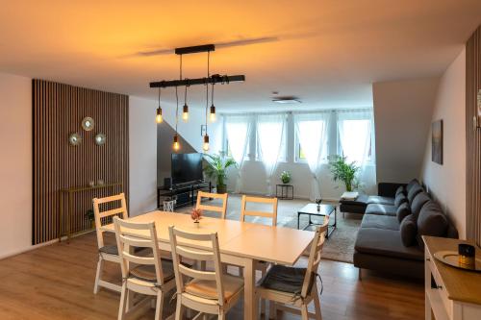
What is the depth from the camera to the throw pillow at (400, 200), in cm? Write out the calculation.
Edge pixels: (394, 204), (406, 196)
Actual size across the view ≈ 23.7 cm
Size in pixels = √((406 − 394)² + (204 − 196)²) = 14 px
Focal length ≈ 310 px
Depth = focal length × actual size ÷ size in pixels = 310 × 23.7 ÷ 14 = 524.8 cm
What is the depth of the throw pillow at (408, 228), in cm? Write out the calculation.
Edge pixels: (408, 214), (408, 246)
Actual size across the view ≈ 36.2 cm
Size in pixels = 246 − 214 = 32 px
Depth = focal length × actual size ÷ size in pixels = 310 × 36.2 ÷ 32 = 350.7 cm
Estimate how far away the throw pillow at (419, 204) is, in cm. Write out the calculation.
Edge pixels: (428, 193), (411, 213)
Actual size across the view ≈ 36.3 cm
Size in pixels = √((428 − 411)² + (213 − 193)²) = 26 px
Depth = focal length × actual size ÷ size in pixels = 310 × 36.3 ÷ 26 = 432.8 cm
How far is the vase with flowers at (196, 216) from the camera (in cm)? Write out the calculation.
Edge pixels: (196, 208), (196, 223)
Actual size across the view ≈ 14.9 cm
Size in pixels = 223 − 208 = 15 px
Depth = focal length × actual size ÷ size in pixels = 310 × 14.9 ÷ 15 = 307.9 cm
